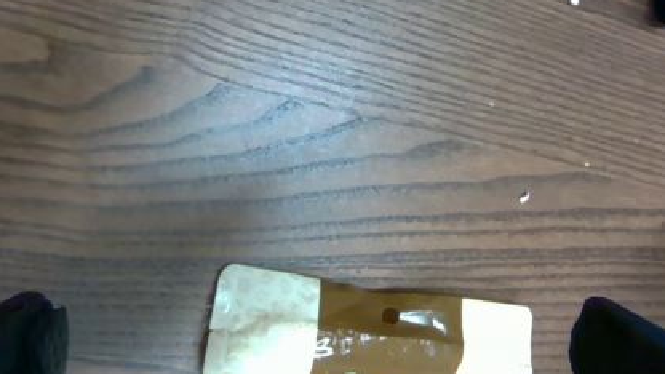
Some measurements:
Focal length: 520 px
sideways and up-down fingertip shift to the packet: 10 millimetres to the right, then 103 millimetres down
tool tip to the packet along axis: 84 millimetres
